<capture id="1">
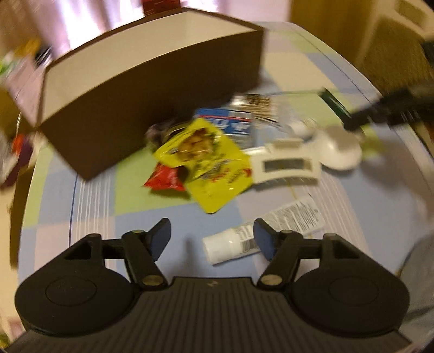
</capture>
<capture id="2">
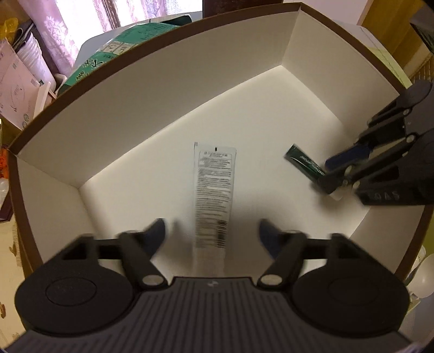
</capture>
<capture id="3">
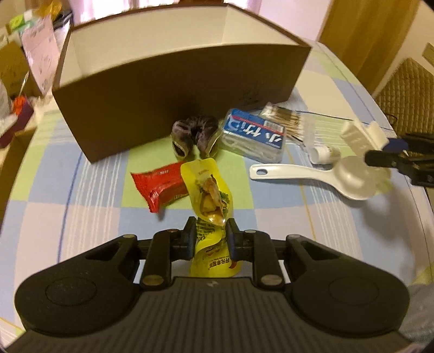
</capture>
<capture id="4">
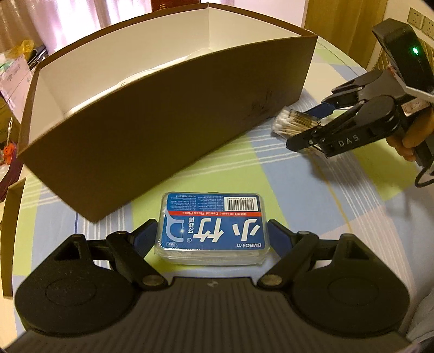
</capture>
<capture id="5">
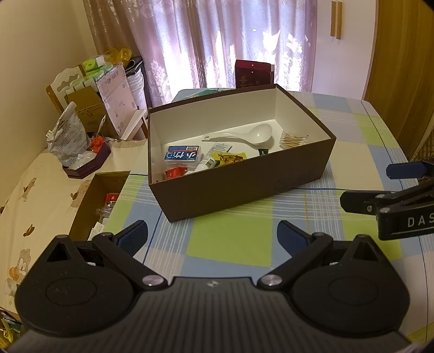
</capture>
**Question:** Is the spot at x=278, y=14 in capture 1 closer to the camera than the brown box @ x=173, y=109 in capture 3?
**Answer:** No.

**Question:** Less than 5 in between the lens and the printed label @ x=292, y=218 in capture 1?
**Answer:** No.

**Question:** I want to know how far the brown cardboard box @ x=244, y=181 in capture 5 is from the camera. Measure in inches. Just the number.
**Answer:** 13.5

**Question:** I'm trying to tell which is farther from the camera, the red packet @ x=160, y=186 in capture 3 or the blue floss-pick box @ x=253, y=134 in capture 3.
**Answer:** blue floss-pick box

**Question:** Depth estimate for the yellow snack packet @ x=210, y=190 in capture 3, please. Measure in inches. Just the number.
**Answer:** 6.0

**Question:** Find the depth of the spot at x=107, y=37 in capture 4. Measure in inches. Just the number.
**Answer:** 9.8

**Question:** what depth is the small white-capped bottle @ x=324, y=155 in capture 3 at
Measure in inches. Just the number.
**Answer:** 9.8

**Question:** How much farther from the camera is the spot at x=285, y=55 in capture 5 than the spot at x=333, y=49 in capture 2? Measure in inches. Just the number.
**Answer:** 44.3

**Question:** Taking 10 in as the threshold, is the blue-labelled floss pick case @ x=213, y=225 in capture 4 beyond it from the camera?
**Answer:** No.

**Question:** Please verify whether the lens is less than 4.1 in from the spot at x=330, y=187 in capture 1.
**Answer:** No.

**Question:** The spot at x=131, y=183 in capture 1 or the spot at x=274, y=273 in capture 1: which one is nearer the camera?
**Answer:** spot at x=274, y=273 in capture 1

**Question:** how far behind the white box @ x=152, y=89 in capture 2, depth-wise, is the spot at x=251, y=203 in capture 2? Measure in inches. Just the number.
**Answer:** 1.4

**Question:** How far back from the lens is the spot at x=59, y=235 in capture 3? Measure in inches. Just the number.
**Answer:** 6.8

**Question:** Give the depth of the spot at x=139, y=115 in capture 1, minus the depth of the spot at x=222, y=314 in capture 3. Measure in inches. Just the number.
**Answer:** 7.6

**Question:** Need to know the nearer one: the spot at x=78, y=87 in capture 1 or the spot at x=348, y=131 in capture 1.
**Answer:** spot at x=348, y=131 in capture 1

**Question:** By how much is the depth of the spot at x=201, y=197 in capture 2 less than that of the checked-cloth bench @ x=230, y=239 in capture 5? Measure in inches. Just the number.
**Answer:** 6.2

